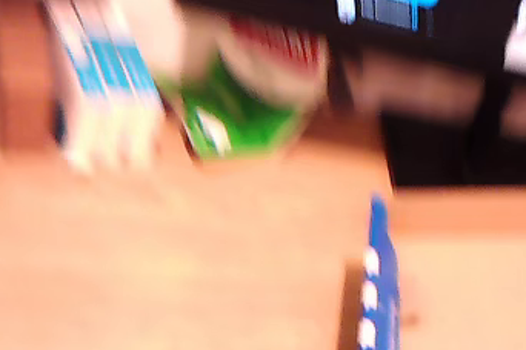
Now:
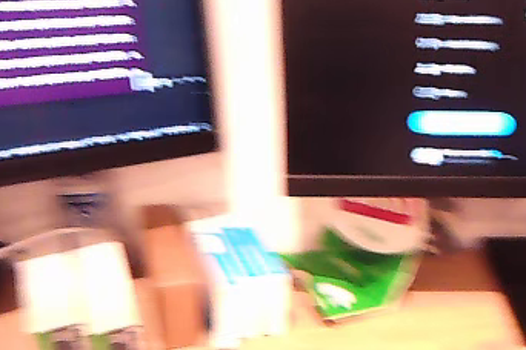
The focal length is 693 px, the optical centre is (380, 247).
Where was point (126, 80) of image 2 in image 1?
out of view
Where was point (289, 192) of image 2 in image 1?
out of view
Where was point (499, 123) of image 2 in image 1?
out of view
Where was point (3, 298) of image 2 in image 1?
out of view
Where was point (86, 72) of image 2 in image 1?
out of view
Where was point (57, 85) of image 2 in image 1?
out of view
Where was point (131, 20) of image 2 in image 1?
out of view
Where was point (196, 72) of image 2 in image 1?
out of view
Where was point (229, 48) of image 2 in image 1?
out of view
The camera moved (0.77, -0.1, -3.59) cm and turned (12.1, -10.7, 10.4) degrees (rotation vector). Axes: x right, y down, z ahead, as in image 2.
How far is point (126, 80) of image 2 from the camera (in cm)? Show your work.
Same point in image 1: out of view, so can't triangulate
Depth ≈ 49.1 cm
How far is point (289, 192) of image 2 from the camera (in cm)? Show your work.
Same point in image 1: out of view, so can't triangulate
Depth ≈ 51.1 cm
